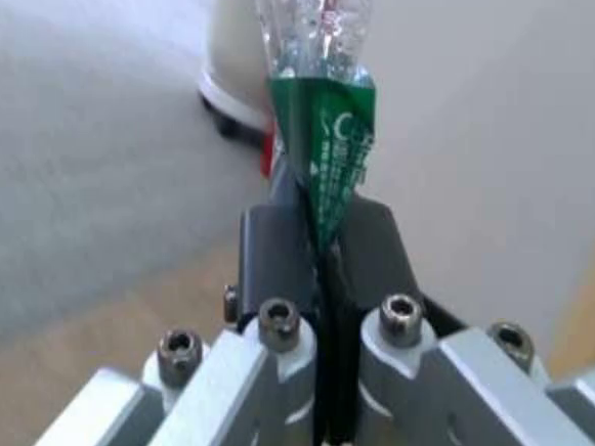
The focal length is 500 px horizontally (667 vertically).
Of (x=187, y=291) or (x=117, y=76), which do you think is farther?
(x=117, y=76)

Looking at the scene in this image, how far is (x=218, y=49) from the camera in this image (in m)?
1.53

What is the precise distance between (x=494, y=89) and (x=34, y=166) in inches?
38.69

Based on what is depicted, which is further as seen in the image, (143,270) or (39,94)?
(39,94)

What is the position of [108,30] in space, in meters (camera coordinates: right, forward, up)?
(-0.738, 1.864, 0.563)

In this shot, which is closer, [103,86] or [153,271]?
[153,271]

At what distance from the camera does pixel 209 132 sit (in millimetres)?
1551

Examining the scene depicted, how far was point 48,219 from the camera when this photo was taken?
97.4cm

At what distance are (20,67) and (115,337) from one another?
89.6cm

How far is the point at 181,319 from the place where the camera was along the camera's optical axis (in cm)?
92.0

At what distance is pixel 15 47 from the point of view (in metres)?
1.46

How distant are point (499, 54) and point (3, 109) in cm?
114.9

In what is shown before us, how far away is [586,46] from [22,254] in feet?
3.43

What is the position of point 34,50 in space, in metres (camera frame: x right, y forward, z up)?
(-0.834, 1.500, 0.409)

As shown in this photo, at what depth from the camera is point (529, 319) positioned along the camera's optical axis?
3.296 ft

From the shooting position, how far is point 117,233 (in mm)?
1027

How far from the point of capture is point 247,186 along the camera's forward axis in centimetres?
138.4

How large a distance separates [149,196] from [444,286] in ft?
2.26

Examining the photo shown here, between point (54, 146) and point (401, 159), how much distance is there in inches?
32.26

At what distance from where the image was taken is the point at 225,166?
143.1 cm

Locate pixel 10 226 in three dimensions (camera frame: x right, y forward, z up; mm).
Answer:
(-552, 918, -6)
